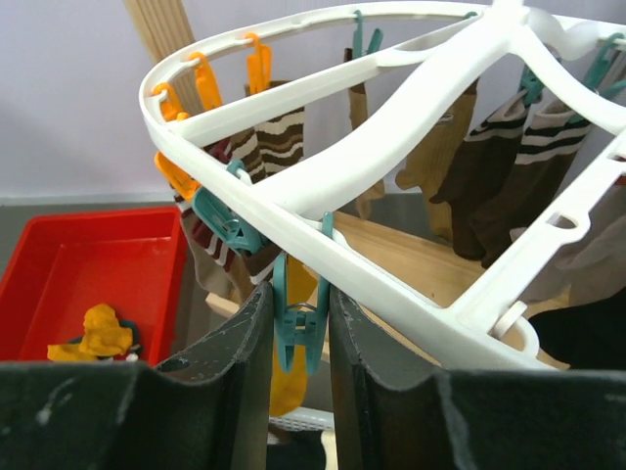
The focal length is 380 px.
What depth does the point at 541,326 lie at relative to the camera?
43.1 centimetres

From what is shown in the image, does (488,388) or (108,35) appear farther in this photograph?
(108,35)

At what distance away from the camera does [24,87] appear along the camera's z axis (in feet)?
1.934

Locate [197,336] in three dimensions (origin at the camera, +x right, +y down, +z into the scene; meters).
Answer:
(-0.192, 0.162, 0.632)

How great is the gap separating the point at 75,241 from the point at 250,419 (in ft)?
2.598

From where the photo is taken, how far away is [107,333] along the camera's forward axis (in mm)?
593

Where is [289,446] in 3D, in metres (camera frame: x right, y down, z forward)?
(-0.029, 0.254, 0.467)

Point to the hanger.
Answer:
(391, 132)

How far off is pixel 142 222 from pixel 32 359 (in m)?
0.283

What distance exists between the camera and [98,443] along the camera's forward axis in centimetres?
3.0

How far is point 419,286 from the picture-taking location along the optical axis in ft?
2.104

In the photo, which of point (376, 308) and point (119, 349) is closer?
point (376, 308)

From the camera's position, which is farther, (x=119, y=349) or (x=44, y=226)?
(x=44, y=226)

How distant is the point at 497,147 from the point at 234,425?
380 millimetres

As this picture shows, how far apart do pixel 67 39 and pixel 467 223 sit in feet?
1.921

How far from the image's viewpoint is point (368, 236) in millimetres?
680

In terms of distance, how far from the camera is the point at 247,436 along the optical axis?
77 mm

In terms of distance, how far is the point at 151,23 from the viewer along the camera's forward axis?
305 millimetres
